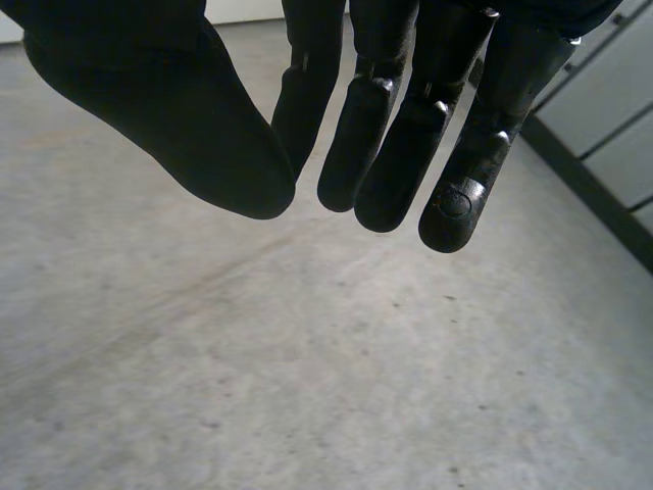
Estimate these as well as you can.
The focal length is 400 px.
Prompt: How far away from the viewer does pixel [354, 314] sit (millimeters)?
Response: 742

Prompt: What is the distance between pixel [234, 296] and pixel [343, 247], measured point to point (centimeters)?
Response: 25.6

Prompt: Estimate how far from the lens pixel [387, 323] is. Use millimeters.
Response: 765

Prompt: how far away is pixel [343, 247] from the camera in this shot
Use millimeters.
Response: 817

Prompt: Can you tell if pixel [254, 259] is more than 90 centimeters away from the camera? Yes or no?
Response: no

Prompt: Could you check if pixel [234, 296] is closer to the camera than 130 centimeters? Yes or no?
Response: yes

